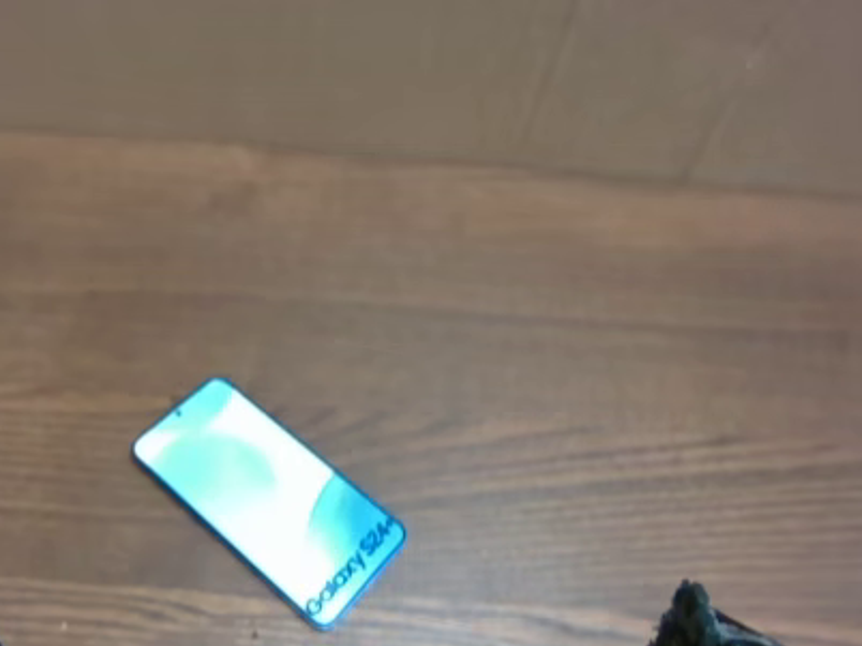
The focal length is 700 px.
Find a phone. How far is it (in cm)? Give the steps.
Location: (314, 535)
Edges: (176, 406), (368, 584)
Span in the image = √((368 - 176)² + (584 - 406)²) = 262 px
Physical span ≈ 15.9 cm
Distance = focal length × physical span / span in the image = 700 × 15.9 / 262 = 42.5 cm
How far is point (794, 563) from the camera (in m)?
0.413
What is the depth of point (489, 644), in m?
0.376
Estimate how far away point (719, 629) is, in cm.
8.5
